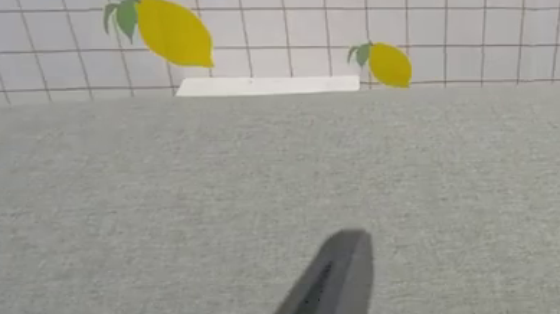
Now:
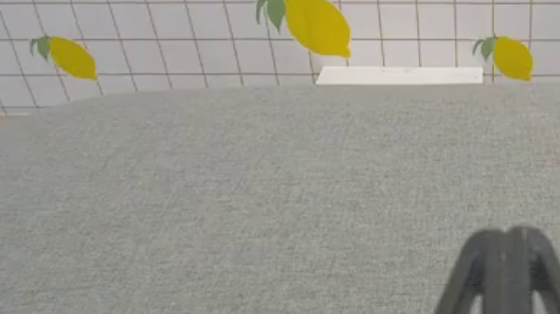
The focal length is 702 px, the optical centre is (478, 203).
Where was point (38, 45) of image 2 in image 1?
out of view
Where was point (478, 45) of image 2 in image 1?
[353, 52]
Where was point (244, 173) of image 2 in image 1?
[48, 203]
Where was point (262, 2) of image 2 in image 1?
[110, 9]
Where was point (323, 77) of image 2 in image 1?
[183, 89]
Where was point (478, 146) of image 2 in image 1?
[328, 160]
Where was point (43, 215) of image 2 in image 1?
out of view
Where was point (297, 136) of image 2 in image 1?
[118, 156]
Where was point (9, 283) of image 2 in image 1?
out of view
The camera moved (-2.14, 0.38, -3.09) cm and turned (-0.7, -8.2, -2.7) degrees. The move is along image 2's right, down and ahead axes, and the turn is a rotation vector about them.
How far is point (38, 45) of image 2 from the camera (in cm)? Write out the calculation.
Match in image 1: out of view, so can't triangulate
Depth by eye ~ 93.7 cm
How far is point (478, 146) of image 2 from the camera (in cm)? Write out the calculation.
Match in image 1: (328, 160)
Lens distortion: small
With the camera's turn undone = (328, 160) rotated by (0.7, 8.2, 2.7) degrees = (433, 148)
Disparity in x = 433 - 478 = -45 px
Pixels from centre = 433 - 478 = -45 px
Depth = (focal length * move right - pixels from centre * move ahead) / disparity = (702 * (-2.14) - (-45) * (-3.09)) / (-45) = (-1502.28 - 139.05) / (-45) = -1641.33 / (-45) = 36.5 cm
